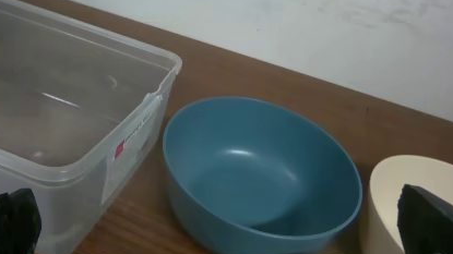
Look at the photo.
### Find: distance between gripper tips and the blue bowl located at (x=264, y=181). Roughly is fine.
28 centimeters

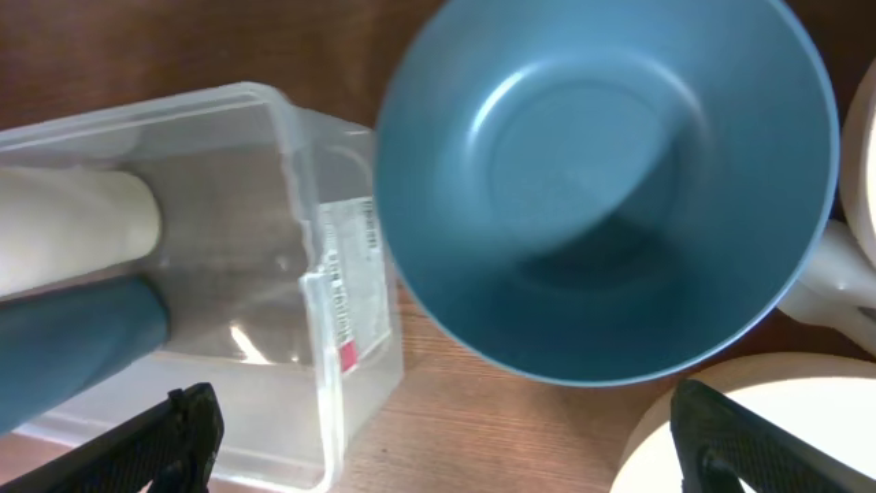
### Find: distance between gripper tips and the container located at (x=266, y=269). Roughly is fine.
25 centimeters

